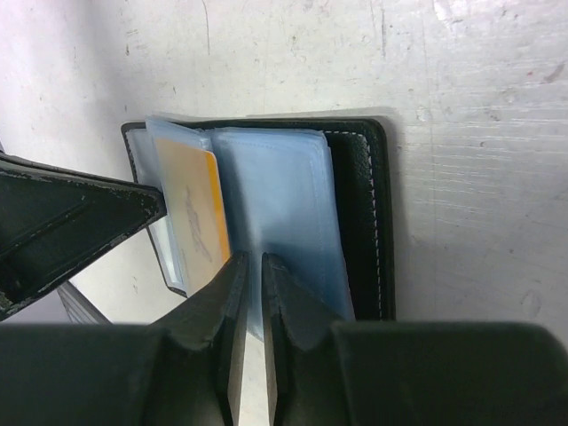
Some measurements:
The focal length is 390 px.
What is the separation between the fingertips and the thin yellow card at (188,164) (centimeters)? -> roughly 4.8 cm
